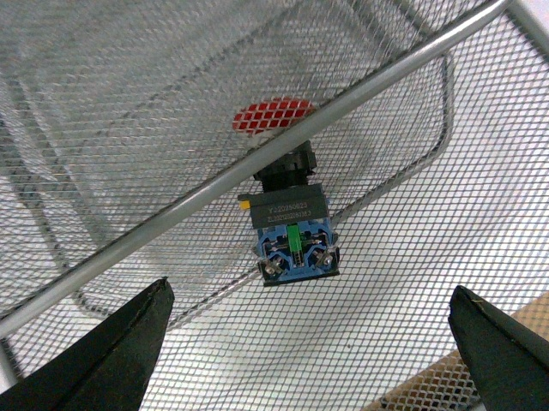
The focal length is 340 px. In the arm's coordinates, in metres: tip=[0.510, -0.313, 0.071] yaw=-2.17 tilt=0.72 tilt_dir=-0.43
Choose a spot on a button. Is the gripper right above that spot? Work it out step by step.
Button: pixel (288, 214)
Where the gripper would land: (308, 280)
Error right in the image ~ -0.008 m
Error up in the image ~ 0.027 m
Image right, in the arm's axes = (cos(yaw), sin(yaw)) = (cos(-2.17), sin(-2.17)) = (-0.564, -0.826)
Image up, in the arm's axes = (-sin(yaw), cos(yaw)) = (0.826, -0.564)
Move = error right * image right + error up * image up = -0.008 * (-0.564, -0.826) + 0.027 * (0.826, -0.564) = (0.027, -0.009) m
Goal = tip + move = (0.510, -0.313) + (0.027, -0.009) = (0.537, -0.322) m
Distance to move = sqrt(0.027**2 + (-0.009)**2) = 0.028 m
Lined up (within 0.02 m)? 0.028 >= 0.02, so no
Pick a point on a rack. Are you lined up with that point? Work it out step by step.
Rack: pixel (257, 165)
Where the gripper would land: (308, 280)
Error right in the image ~ -0.015 m
Error up in the image ~ 0.037 m
Image right, in the arm's axes = (cos(yaw), sin(yaw)) = (cos(-2.17), sin(-2.17)) = (-0.564, -0.826)
Image up, in the arm's axes = (-sin(yaw), cos(yaw)) = (0.826, -0.564)
Move = error right * image right + error up * image up = -0.015 * (-0.564, -0.826) + 0.037 * (0.826, -0.564) = (0.039, -0.008) m
Goal = tip + move = (0.510, -0.313) + (0.039, -0.008) = (0.549, -0.321) m
Distance to move = sqrt(0.039**2 + (-0.008)**2) = 0.040 m
Lined up (within 0.02 m)? 0.040 >= 0.02, so no
